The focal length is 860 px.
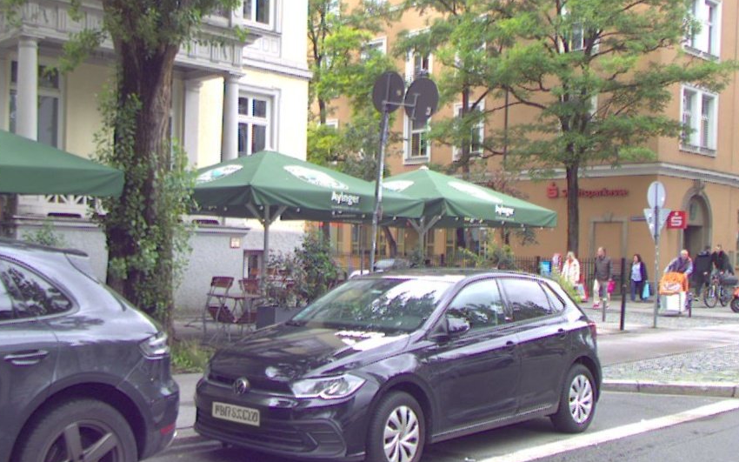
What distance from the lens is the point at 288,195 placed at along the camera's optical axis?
11580 millimetres

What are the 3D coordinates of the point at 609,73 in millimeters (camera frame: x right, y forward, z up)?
(7954, 30626, 5067)

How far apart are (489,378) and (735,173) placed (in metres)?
35.4

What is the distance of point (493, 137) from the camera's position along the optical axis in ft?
131

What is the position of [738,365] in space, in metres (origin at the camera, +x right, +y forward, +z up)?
(4.83, 12.19, -1.73)

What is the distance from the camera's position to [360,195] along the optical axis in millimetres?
12656

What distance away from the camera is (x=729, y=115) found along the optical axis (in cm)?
3889

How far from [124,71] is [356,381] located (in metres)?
5.93

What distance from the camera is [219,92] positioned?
19.2 meters

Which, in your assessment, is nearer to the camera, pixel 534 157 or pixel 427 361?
pixel 427 361

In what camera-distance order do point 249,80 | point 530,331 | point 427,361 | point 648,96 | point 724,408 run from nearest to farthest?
point 427,361 → point 530,331 → point 724,408 → point 249,80 → point 648,96

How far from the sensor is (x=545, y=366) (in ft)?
24.3

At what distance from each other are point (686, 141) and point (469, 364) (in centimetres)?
3163

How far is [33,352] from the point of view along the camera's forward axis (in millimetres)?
4176

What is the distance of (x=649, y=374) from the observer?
1117 centimetres

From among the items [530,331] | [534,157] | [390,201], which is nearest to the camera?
[530,331]

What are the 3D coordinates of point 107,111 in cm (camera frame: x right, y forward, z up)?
(-319, 1024, 141)

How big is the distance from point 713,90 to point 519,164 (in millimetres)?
10312

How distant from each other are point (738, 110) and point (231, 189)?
3368cm

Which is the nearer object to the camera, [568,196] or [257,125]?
[257,125]

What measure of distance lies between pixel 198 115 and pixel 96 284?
14381 millimetres

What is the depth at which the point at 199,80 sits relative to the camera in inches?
735

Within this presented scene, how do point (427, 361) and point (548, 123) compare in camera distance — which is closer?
point (427, 361)
